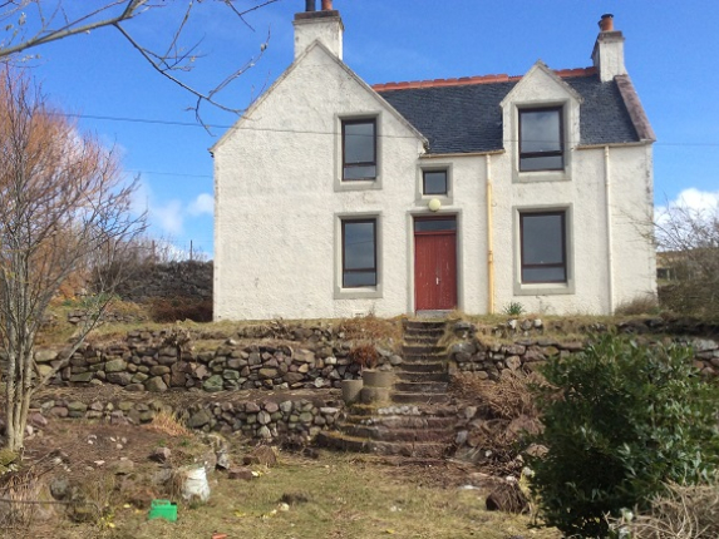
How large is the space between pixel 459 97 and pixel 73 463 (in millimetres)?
14306

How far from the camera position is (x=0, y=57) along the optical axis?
3.44m

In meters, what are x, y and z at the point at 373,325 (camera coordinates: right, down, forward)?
(0.28, 1.16, 13.93)

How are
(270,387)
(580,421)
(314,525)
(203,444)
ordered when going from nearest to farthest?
(580,421)
(314,525)
(203,444)
(270,387)

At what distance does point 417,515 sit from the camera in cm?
717

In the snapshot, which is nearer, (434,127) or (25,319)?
(25,319)

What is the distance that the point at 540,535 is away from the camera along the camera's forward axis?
6.29 meters

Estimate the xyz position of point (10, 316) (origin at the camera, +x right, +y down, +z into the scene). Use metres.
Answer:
(-4.16, 0.56, 7.92)

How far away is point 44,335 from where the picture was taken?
1435 centimetres

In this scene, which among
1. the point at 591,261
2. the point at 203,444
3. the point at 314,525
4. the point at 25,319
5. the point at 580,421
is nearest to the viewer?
the point at 580,421

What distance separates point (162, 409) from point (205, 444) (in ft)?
5.26

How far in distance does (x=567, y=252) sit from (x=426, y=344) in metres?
4.57

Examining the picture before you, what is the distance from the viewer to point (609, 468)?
4447 mm

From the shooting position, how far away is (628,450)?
420 cm

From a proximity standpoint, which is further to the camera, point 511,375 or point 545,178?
point 545,178

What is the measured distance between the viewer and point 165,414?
11.3 meters

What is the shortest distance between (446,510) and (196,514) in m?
2.68

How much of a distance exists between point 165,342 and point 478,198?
799cm

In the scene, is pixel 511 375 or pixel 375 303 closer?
pixel 511 375

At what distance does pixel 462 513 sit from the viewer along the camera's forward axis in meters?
7.25

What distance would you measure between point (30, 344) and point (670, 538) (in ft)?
24.1

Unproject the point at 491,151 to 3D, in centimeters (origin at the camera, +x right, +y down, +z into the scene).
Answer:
(317, -285, 1621)

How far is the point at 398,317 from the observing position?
48.7ft
